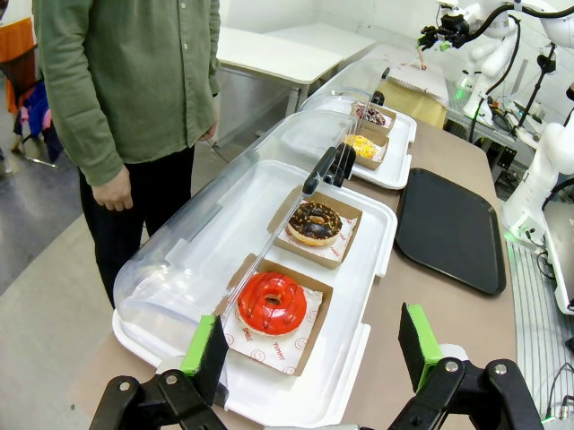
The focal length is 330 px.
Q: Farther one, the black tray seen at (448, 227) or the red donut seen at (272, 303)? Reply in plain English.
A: The black tray is further.
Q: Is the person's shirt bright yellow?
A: No, it's green.
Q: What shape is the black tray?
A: It is a rectangle with rounded corners.
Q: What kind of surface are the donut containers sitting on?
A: A brown tabletop
